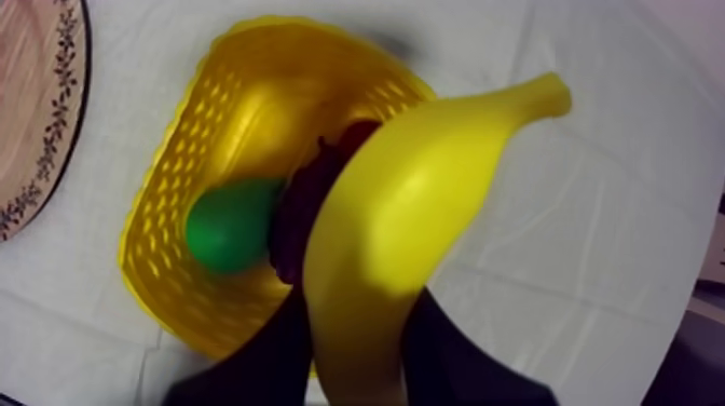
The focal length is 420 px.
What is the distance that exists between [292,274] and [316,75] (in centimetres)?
14.6

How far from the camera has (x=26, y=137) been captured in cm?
26.2

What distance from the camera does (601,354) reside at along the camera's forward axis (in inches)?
18.49

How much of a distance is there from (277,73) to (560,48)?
0.908ft

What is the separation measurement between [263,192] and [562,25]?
33.1cm

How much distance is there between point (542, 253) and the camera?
1.336 ft

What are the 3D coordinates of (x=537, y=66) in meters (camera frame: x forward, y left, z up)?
(0.369, -0.159, 0.134)

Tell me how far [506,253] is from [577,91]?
0.183m

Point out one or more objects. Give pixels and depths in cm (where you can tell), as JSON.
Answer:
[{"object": "long yellow toy banana", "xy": [421, 194]}, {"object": "yellow woven plastic basket", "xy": [183, 248], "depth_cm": 29.8}, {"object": "dark red toy fruit", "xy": [295, 221], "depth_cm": 29.4}, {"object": "round green toy fruit", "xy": [232, 225], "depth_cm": 27.6}]

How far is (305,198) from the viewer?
30.0cm

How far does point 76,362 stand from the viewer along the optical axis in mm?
309

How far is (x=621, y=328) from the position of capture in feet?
1.544

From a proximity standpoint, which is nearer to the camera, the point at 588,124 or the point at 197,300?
the point at 197,300

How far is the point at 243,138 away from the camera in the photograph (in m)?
0.317

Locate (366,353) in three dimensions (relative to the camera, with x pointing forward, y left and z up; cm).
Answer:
(10.6, 0.2, -3.9)

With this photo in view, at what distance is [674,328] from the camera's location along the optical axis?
1.682 ft

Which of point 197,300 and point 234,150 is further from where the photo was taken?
point 234,150

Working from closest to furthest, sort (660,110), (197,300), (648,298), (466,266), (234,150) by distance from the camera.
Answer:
(197,300) → (234,150) → (466,266) → (660,110) → (648,298)
